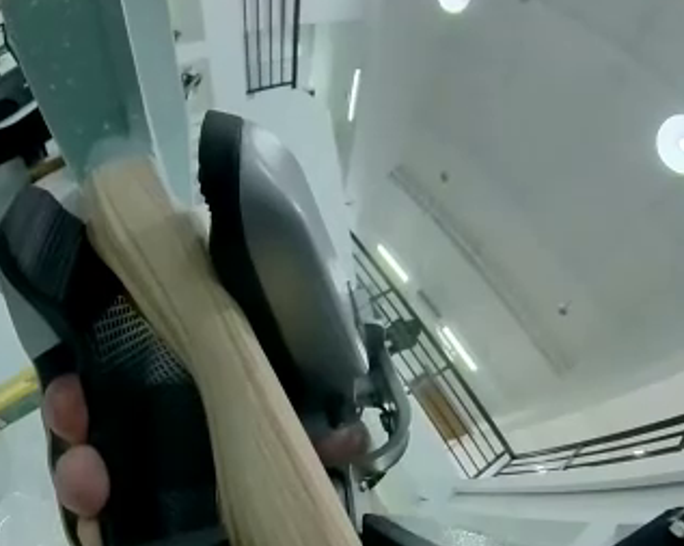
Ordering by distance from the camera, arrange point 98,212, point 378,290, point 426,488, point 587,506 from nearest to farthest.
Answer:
point 98,212 → point 587,506 → point 426,488 → point 378,290

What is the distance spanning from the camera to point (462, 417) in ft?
13.120

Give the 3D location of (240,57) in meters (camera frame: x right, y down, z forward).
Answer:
(-1.166, -2.661, 3.711)

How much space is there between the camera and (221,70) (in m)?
3.638

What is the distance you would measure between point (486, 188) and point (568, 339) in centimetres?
249.2

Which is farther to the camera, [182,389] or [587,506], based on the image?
[587,506]

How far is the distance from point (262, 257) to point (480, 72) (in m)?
5.072

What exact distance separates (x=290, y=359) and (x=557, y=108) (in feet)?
15.518

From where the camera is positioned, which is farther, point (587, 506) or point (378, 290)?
point (378, 290)

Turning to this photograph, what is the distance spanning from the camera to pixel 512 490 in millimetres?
2315

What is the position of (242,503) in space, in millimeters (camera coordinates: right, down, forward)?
(-25, 57, 67)

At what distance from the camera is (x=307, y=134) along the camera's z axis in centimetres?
386.5

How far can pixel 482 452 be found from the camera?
11.878 feet

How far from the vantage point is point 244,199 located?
0.274ft

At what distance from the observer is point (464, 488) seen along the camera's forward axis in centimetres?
300.9

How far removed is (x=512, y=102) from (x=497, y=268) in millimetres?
2382

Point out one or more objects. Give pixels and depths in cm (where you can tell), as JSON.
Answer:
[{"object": "pan", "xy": [98, 33]}, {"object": "handle", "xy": [253, 508], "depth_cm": 6.6}]

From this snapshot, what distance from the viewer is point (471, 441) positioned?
372.4cm
